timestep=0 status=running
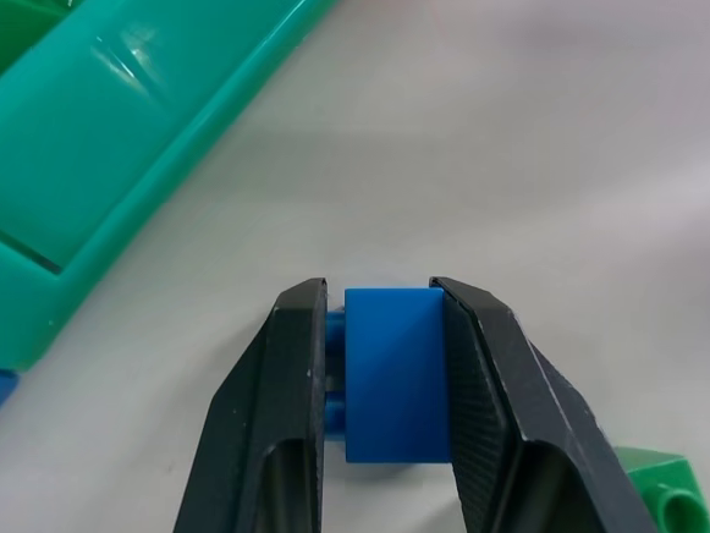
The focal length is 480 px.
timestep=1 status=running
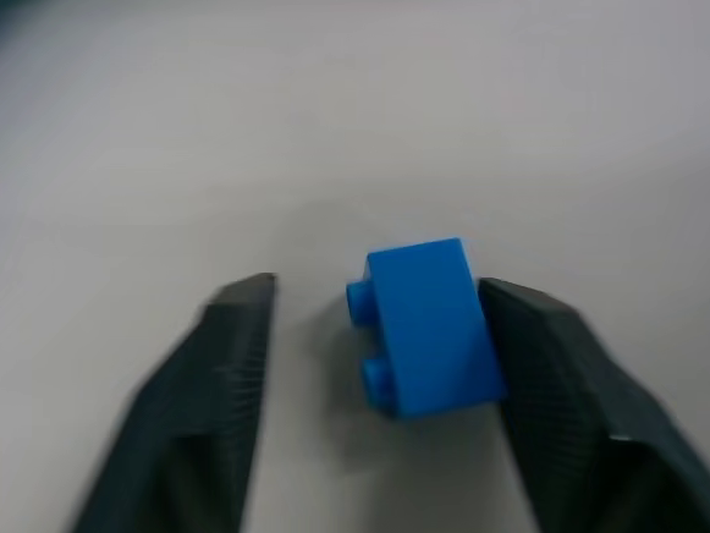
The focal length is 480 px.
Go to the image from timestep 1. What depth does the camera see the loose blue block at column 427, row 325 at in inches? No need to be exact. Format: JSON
{"result_in": 3}

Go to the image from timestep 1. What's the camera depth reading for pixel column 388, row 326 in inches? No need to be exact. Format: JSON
{"result_in": 4}

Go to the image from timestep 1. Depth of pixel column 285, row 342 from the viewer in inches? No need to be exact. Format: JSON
{"result_in": 4}

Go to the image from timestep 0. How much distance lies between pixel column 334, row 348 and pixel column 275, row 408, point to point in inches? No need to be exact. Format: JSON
{"result_in": 1}

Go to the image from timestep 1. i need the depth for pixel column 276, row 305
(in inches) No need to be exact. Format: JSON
{"result_in": 4}

